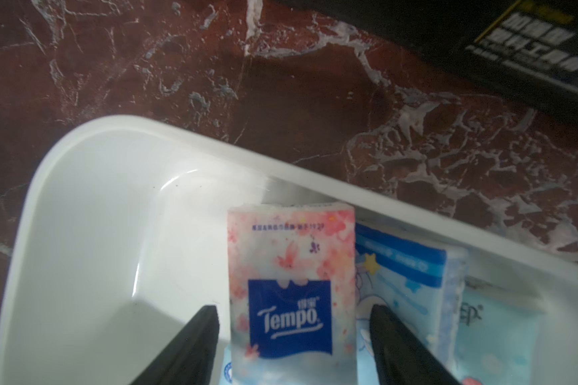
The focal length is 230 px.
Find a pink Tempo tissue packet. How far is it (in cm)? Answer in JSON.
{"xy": [290, 246], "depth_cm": 8.9}
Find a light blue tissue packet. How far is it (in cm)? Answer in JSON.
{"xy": [502, 316], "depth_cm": 8.9}
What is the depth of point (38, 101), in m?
0.172
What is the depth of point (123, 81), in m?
0.161
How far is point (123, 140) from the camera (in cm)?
9.8
